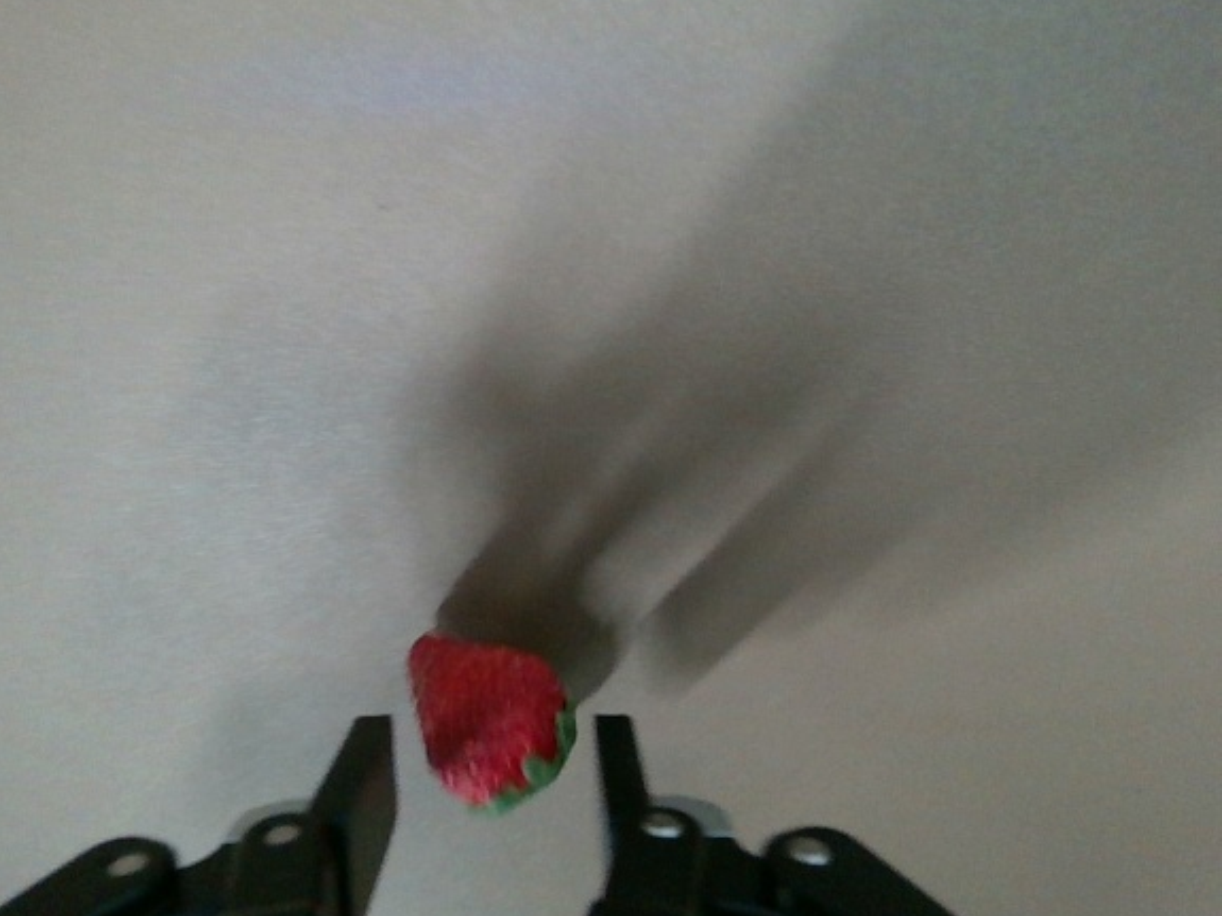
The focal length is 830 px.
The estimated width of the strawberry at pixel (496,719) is 2.8 centimetres.
